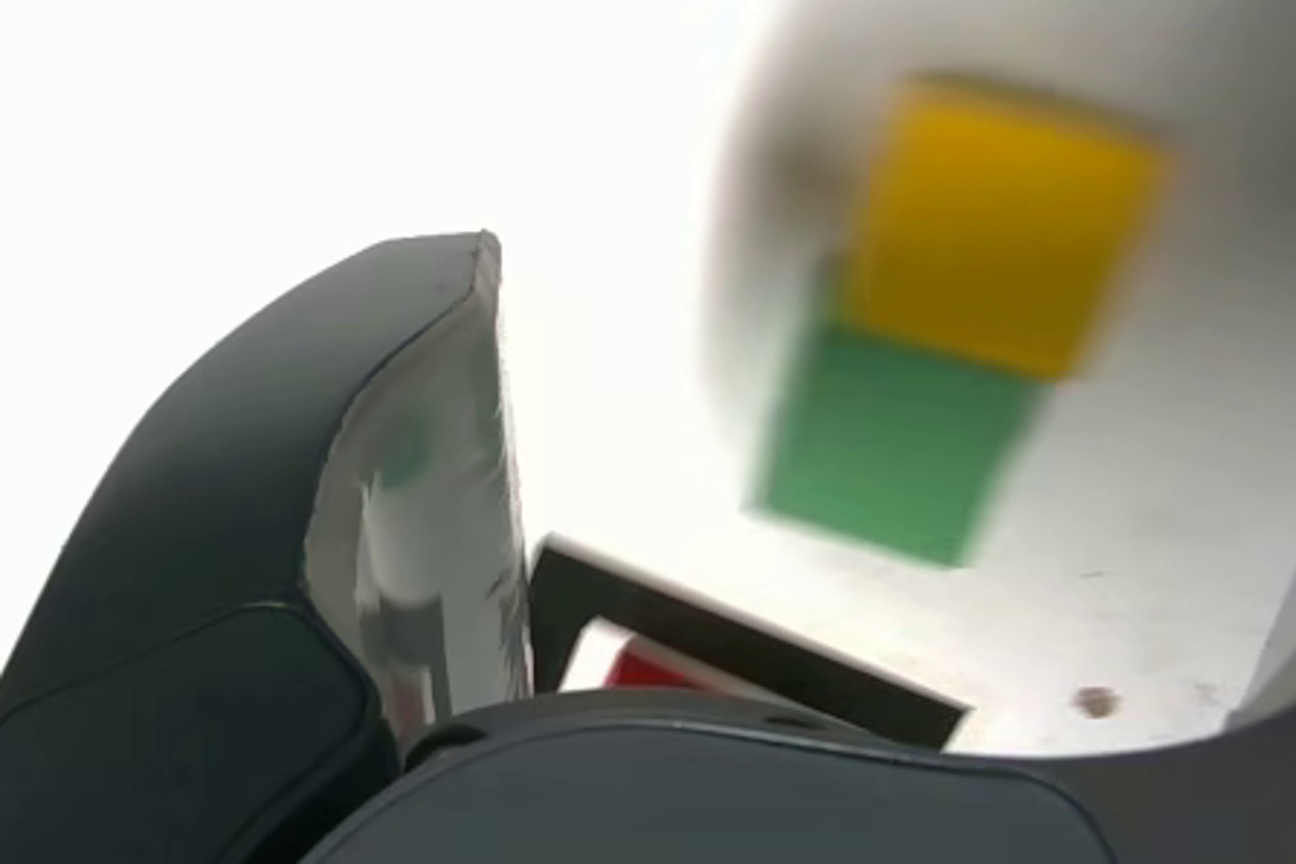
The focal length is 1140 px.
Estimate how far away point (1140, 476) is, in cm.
23.0
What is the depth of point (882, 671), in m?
0.262
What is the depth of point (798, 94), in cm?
22.3
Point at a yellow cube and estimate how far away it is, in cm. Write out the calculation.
Position in the image: (1010, 201)
Opposite edges: (872, 188), (1119, 263)
Apparent size = sqrt((1119 - 872)^2 + (263 - 188)^2) = 258 px
True size: about 4.1 cm
Distance = focal length * true size / apparent size = 1140 * 4.1 / 258 = 18.1 cm
